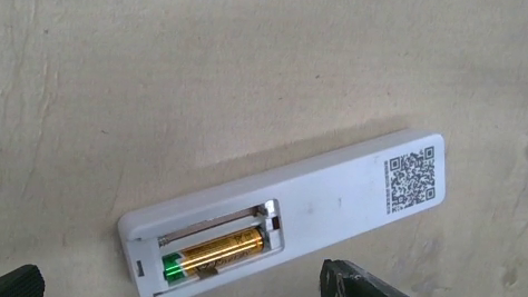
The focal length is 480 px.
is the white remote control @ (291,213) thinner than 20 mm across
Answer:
No.
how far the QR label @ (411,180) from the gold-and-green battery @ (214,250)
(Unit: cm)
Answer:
9.6 cm.
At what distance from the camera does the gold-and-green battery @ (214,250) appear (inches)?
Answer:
7.5 in.
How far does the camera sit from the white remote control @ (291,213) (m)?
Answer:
0.195 m.
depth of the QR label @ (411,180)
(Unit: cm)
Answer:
21.4 cm.
